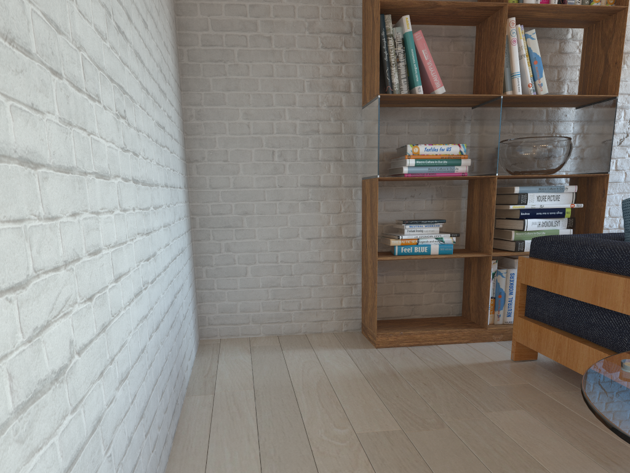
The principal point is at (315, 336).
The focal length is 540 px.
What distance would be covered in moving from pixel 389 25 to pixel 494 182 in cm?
97

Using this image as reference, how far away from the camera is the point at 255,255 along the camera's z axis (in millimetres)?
3221

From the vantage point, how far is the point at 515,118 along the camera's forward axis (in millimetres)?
3235

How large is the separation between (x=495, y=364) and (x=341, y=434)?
3.71 feet

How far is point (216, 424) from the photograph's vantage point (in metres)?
2.06

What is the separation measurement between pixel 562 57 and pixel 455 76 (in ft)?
2.18

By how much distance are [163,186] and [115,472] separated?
1.29 m

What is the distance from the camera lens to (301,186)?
3160 millimetres

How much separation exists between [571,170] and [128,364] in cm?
306

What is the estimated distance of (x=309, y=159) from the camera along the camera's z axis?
3.13 m

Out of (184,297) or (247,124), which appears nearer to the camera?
(184,297)

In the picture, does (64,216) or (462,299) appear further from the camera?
(462,299)

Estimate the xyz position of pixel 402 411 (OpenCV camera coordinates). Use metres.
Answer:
(0.35, 0.30, 2.15)

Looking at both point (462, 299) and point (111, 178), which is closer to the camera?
point (111, 178)

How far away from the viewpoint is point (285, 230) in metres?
3.21

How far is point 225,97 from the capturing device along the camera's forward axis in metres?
2.98

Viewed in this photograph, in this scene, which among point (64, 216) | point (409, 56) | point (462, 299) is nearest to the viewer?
point (64, 216)

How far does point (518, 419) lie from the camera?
2051 mm

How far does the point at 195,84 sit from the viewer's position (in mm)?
2946

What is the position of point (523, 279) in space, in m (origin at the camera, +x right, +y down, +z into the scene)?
(1.02, -0.28, 2.61)

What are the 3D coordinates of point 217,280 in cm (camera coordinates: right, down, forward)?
(-59, -34, 323)

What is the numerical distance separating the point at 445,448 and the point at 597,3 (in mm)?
2551

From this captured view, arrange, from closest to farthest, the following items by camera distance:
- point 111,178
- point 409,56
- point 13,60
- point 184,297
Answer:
point 13,60, point 111,178, point 184,297, point 409,56
